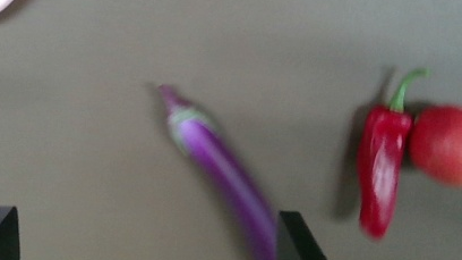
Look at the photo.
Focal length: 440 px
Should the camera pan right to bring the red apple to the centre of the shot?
Yes.

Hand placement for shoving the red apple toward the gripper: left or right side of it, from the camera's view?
Right.

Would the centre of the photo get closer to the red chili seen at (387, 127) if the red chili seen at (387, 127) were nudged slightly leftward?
Yes.

